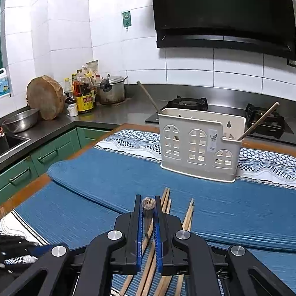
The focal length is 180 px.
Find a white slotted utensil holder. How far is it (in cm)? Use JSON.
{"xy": [199, 150], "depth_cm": 38.0}
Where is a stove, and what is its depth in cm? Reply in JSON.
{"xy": [187, 104], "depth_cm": 93.3}
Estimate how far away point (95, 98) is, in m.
1.220
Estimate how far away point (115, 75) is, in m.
1.325
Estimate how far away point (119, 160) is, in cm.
50.5
